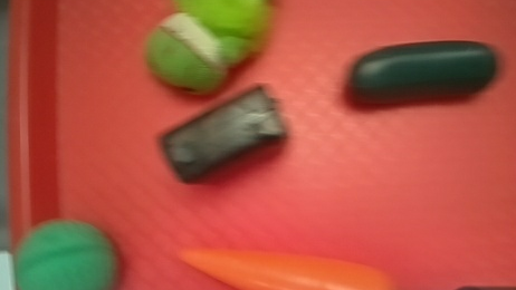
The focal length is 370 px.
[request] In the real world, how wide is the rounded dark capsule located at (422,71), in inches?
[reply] 1.0 inches
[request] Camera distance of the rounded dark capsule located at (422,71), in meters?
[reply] 0.168 meters
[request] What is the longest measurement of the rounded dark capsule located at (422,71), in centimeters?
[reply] 7.2 centimeters
